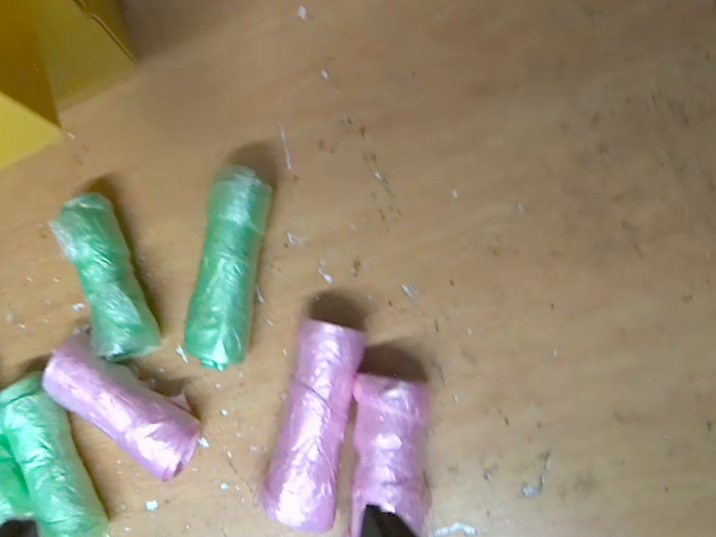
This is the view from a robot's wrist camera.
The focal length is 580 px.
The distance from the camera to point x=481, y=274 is 36 cm.
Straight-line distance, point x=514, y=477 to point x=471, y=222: 13 cm.
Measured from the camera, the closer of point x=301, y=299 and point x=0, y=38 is point x=0, y=38.
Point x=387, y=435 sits 32 cm from the camera.
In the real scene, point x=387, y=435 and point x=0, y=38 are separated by 26 cm, point to point.
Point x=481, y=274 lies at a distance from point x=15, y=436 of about 30 cm.
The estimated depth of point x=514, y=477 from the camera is 35 cm.
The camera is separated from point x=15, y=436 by 33 cm.
